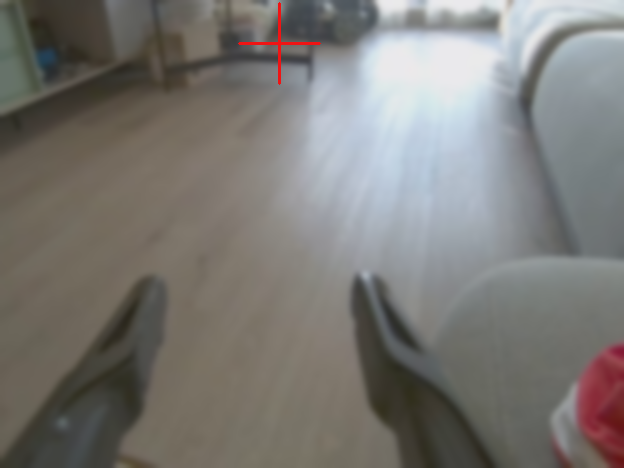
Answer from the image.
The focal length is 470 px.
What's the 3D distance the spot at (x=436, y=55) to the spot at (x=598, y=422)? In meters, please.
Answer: 2.61
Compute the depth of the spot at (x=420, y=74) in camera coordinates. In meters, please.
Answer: 2.26
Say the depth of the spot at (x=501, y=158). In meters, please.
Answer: 1.44
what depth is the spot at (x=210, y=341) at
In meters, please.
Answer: 0.82
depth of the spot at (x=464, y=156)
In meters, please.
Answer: 1.46
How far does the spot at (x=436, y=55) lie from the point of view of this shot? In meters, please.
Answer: 2.59
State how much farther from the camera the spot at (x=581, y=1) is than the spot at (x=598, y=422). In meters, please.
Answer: 1.41
